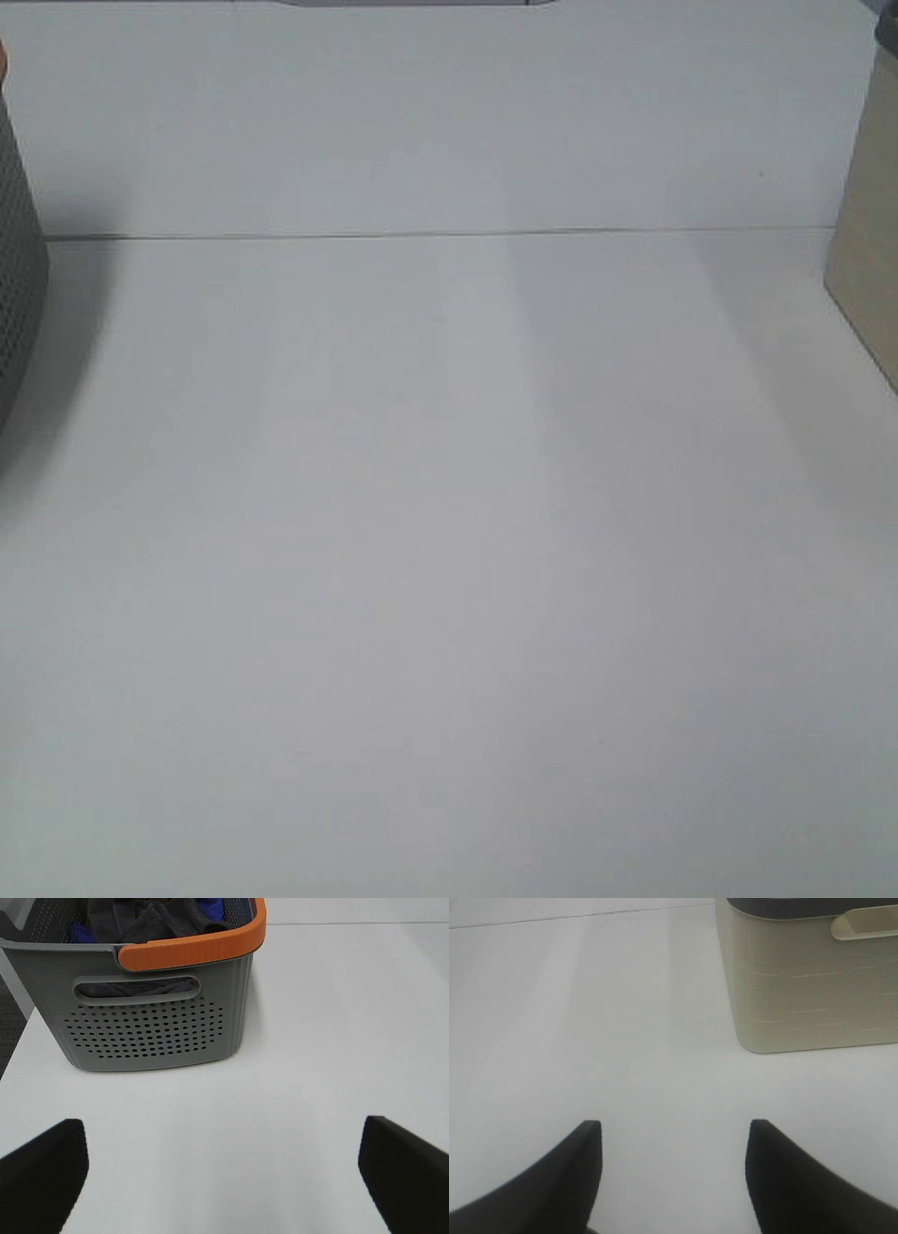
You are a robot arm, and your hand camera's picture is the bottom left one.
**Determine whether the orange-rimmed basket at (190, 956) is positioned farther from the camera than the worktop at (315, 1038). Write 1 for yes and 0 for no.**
0

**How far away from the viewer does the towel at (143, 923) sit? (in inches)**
approx. 18 in

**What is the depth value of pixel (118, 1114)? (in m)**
approx. 0.41 m

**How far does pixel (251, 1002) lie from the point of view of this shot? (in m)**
approx. 0.54 m

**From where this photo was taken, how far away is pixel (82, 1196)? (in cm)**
approx. 35 cm

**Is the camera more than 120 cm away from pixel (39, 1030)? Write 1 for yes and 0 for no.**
0

